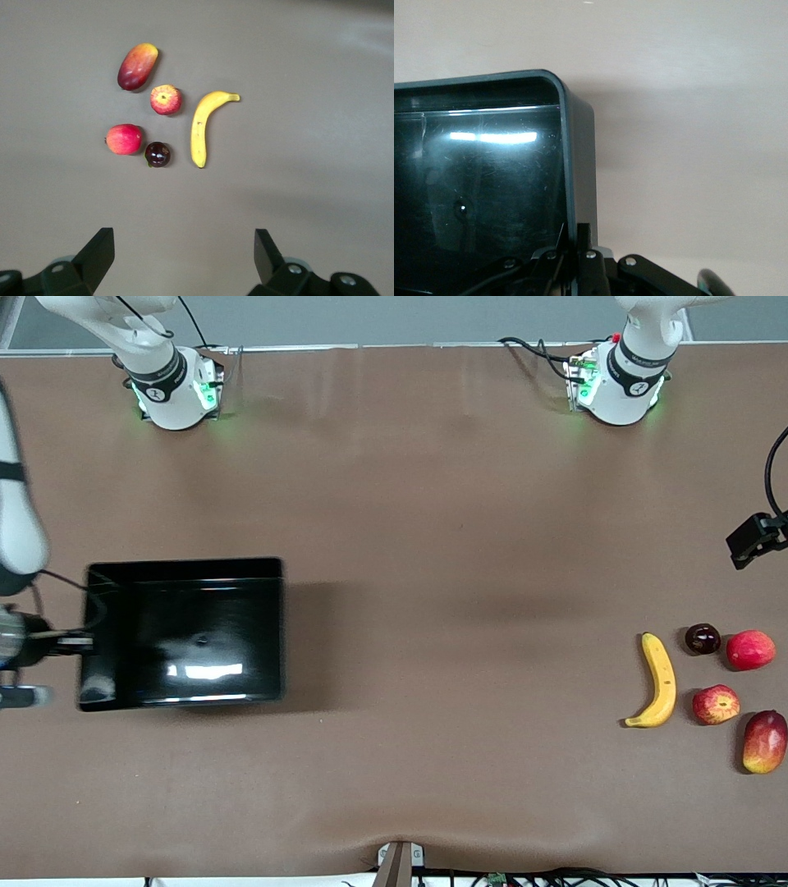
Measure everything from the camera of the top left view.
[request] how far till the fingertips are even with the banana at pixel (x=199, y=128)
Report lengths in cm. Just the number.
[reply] 38.8
